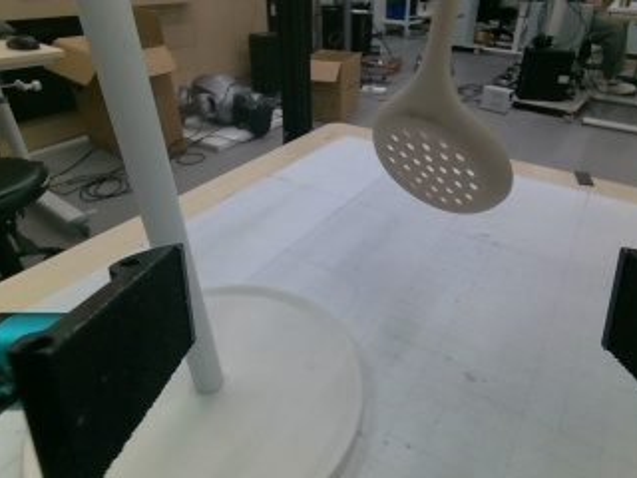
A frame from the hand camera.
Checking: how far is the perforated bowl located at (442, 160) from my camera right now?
Looks like 22.1 cm.
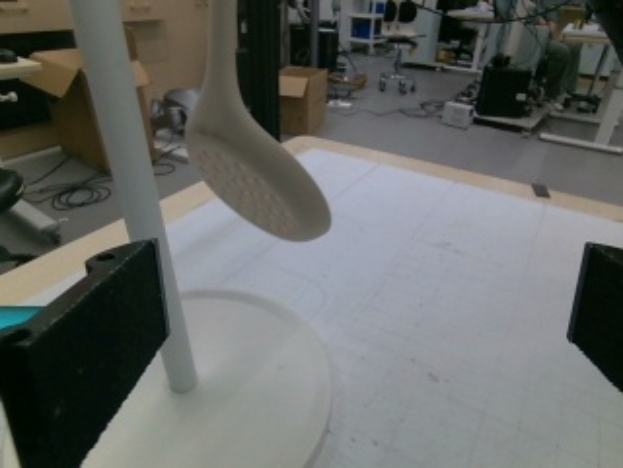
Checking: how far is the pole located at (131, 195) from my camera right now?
Looks like 21.1 cm.
